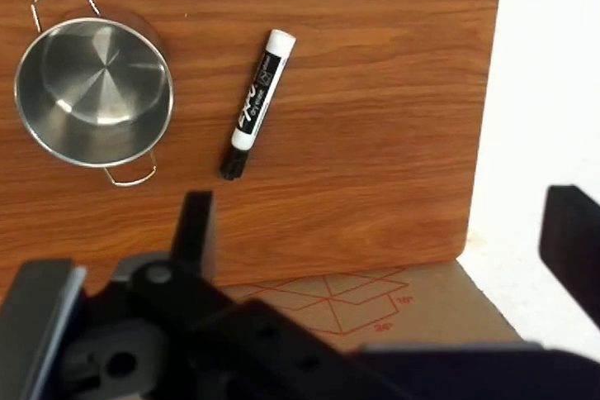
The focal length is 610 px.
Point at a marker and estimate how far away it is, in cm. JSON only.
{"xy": [281, 40], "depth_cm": 43.6}
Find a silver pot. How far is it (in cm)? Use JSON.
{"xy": [95, 83], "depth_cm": 43.5}
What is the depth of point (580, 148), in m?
1.39
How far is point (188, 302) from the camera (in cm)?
10.4
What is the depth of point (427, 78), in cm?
47.8
